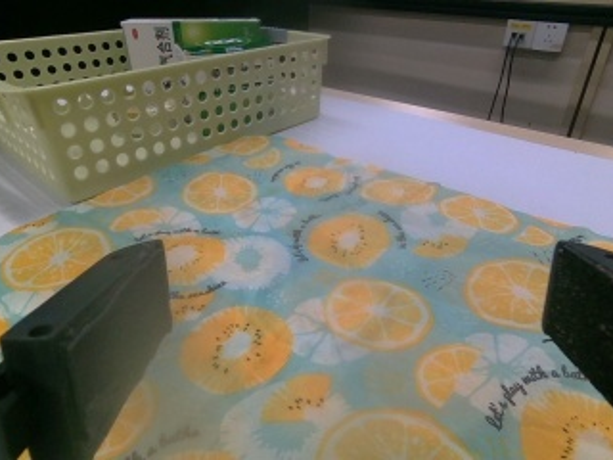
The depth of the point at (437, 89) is 158 cm.
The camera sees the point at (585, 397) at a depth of 15 cm.
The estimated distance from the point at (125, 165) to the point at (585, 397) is 31 cm.
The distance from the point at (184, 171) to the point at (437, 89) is 148 cm.
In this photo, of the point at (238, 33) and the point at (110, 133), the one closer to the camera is the point at (110, 133).
